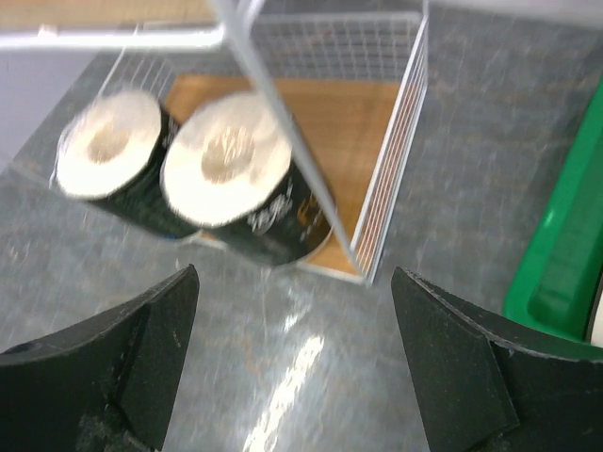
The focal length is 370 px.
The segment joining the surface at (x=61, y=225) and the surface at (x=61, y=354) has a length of 44cm.
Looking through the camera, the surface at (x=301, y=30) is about 43cm away.
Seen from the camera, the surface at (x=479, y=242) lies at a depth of 29cm.
